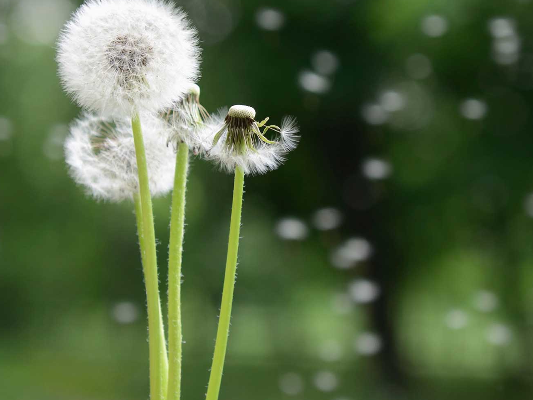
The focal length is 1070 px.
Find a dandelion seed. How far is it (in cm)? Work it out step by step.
Location: (127, 54)
Edges: (58, 59), (198, 47)
Size in the image = sqrt((198 - 58)^2 + (59 - 47)^2) = 141 px
True size: about 4.6 cm
Distance from the camera = focal length * true size / size in the image = 1070 * 4.6 / 141 = 34.9 cm
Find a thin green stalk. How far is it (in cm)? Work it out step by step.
Location: (150, 273)
Edges: (136, 114), (160, 398)
Size in the image = sqrt((160 - 136)^2 + (398 - 114)^2) = 285 px
True size: about 8.7 cm
Distance from the camera = focal length * true size / size in the image = 1070 * 8.7 / 285 = 32.7 cm
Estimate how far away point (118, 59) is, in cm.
34.4
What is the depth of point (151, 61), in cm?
34.2
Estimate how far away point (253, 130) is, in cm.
32.1
